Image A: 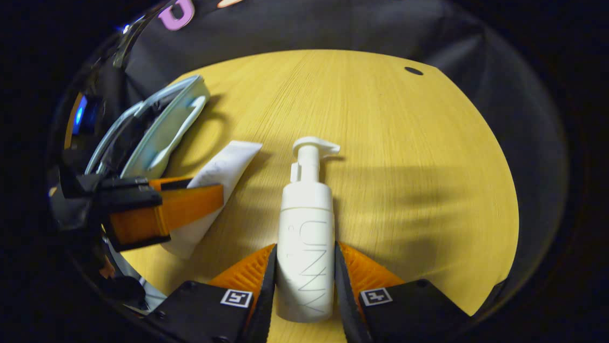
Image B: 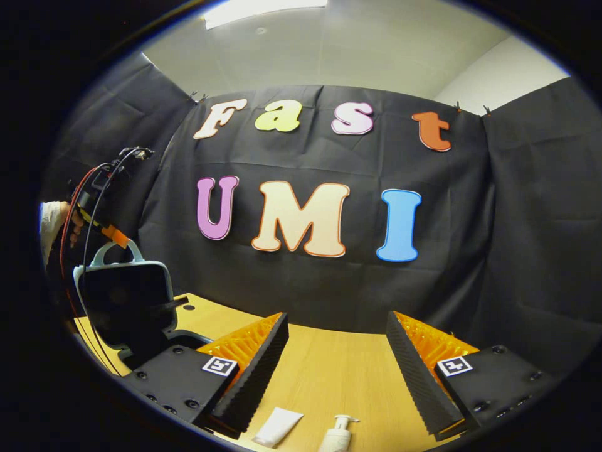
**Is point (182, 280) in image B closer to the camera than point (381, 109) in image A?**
No

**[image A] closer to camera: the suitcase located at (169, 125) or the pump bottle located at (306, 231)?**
The pump bottle

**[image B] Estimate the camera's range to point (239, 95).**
1.096 m

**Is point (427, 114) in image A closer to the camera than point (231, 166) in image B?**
Yes

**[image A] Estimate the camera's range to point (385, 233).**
0.152 m

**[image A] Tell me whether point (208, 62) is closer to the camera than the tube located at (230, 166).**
No

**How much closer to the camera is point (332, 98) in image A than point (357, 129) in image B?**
0.595 m

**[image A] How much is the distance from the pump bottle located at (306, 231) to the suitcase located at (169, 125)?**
0.282 m

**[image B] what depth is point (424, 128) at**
0.816 m

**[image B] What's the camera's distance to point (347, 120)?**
0.907 m

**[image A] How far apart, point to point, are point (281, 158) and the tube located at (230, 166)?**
0.068 m

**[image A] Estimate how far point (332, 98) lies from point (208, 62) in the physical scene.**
0.704 m

